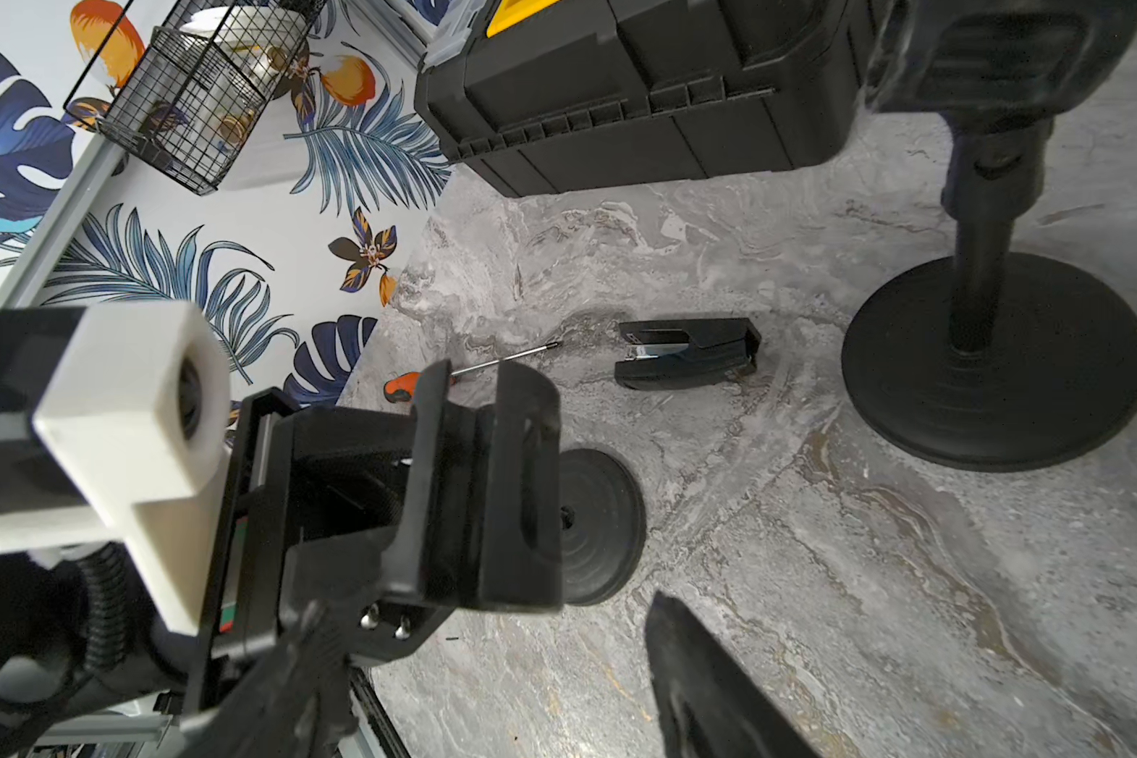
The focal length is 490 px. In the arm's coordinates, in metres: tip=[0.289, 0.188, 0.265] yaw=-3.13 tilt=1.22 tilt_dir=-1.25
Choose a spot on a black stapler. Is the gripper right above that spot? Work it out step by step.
Black stapler: at (690, 354)
Where the gripper would land: (815, 700)
Error right in the image ≈ -0.009 m
Error up in the image ≈ 0.194 m
Image right, in the arm's axes = (cos(yaw), sin(yaw)) = (cos(-3.13), sin(-3.13)) = (-1.000, -0.012)
Image up, in the arm's axes = (-sin(yaw), cos(yaw)) = (0.012, -1.000)
Move = error right * image right + error up * image up = -0.009 * (-1.000, -0.012) + 0.194 * (0.012, -1.000) = (0.011, -0.194) m
Goal = tip + move = (0.289, 0.188) + (0.011, -0.194) = (0.300, -0.006) m
Length of the move = sqrt(0.011^2 + (-0.194)^2) = 0.194 m
Lined up (within 0.02 m)? 0.194 >= 0.02, so no
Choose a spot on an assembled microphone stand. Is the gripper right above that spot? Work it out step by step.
Assembled microphone stand: at (991, 362)
Where the gripper would land: (815, 700)
Error right in the image ≈ 0.130 m
Error up in the image ≈ 0.127 m
Image right, in the arm's axes = (cos(yaw), sin(yaw)) = (cos(-3.13), sin(-3.13)) = (-1.000, -0.012)
Image up, in the arm's axes = (-sin(yaw), cos(yaw)) = (0.012, -1.000)
Move = error right * image right + error up * image up = 0.130 * (-1.000, -0.012) + 0.127 * (0.012, -1.000) = (-0.128, -0.129) m
Goal = tip + move = (0.289, 0.188) + (-0.128, -0.129) = (0.161, 0.059) m
Length of the move = sqrt((-0.128)^2 + (-0.129)^2) = 0.182 m
Lined up (within 0.02 m)? 0.182 >= 0.02, so no
